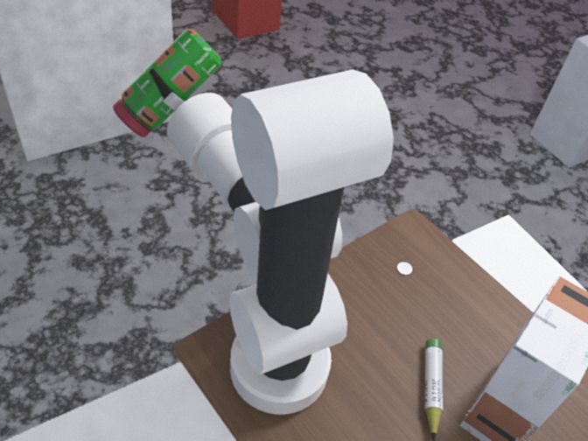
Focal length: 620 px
The surface at (562, 381) has a depth from the camera of 53 cm.
From the lens, the box at (541, 365) is about 54 cm away.
In this image, the depth of the marker at (433, 383) is roughly 68 cm.
The z-distance from the camera to the surface at (19, 440) is 61 cm.
From the viewpoint of this photo, the surface at (272, 402) is 63 cm away.
A straight line from the box at (541, 365) to the jar at (176, 73) would be 51 cm long.
The camera's distance to the jar at (176, 73) comes out to 76 cm.
As for the surface at (431, 388) and the surface at (149, 220), the farther away is the surface at (149, 220).
